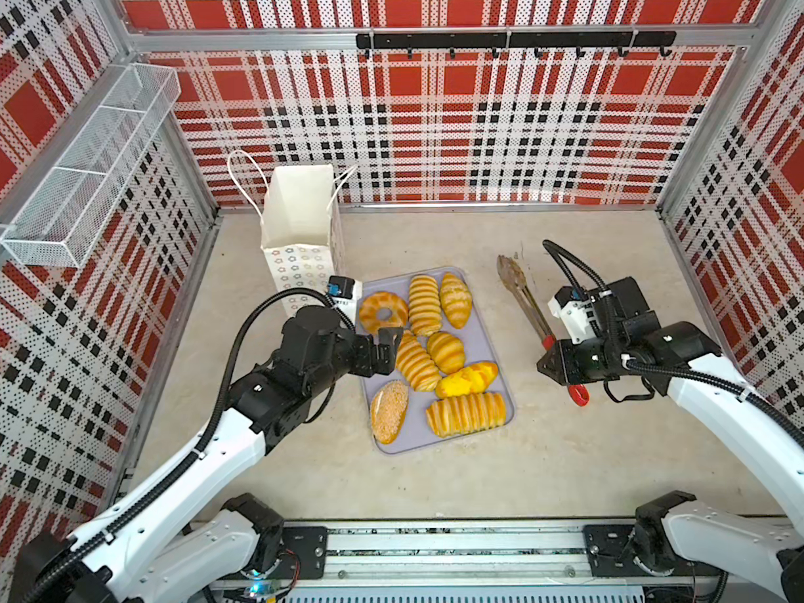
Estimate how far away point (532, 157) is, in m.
1.18
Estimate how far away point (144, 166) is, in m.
1.00
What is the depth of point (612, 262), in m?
1.16
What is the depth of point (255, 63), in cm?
97.0
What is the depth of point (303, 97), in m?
1.04
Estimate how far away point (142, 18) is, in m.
0.89
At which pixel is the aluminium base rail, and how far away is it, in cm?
(583, 573), 73.8 cm
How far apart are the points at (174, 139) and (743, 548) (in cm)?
119.9
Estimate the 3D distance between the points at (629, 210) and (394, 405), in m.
0.80
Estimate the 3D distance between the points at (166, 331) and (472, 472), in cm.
72.1
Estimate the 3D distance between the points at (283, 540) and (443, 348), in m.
0.41
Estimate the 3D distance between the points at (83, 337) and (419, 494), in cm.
62.3
